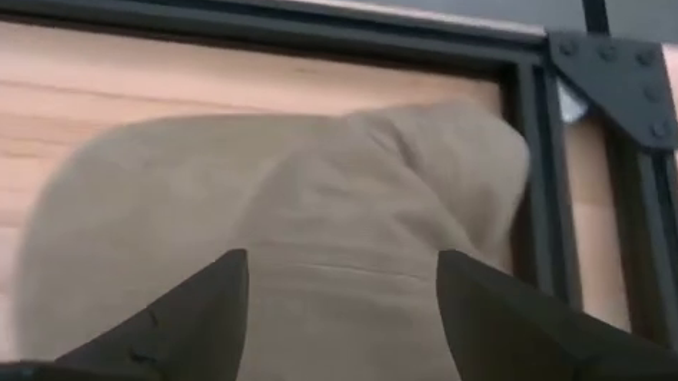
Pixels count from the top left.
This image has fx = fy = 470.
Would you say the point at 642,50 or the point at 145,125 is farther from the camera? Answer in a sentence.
The point at 642,50 is deeper.
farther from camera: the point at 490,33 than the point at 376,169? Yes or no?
Yes
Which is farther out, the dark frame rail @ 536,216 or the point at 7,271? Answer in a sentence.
It's the dark frame rail @ 536,216.
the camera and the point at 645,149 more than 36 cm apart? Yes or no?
No
